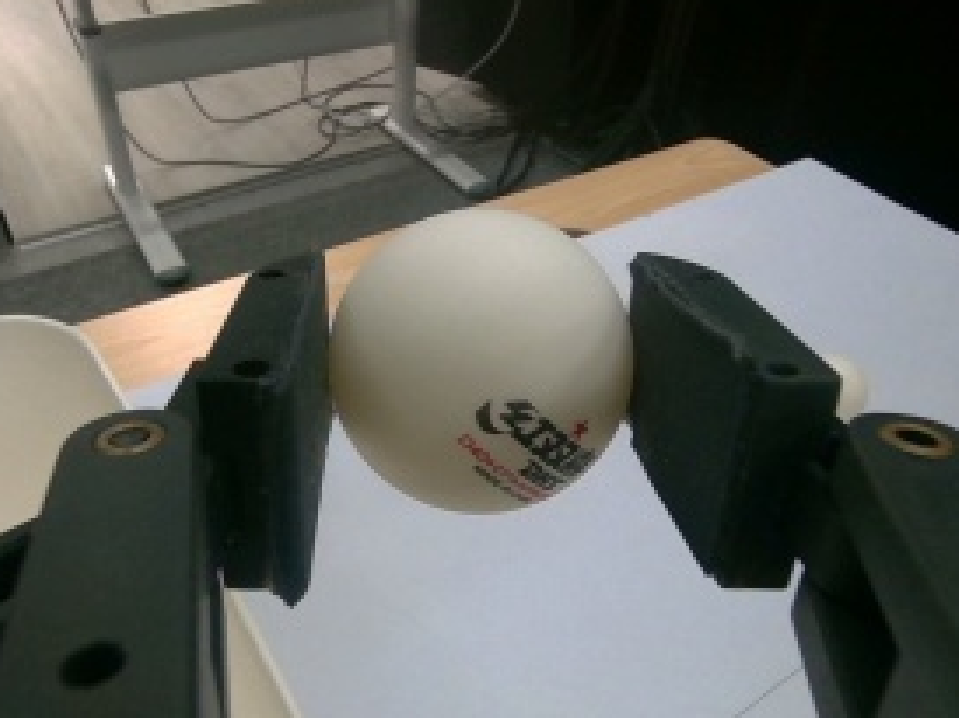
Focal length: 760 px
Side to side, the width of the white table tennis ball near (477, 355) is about 5 centimeters.
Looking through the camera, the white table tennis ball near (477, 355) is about 10 centimeters away.
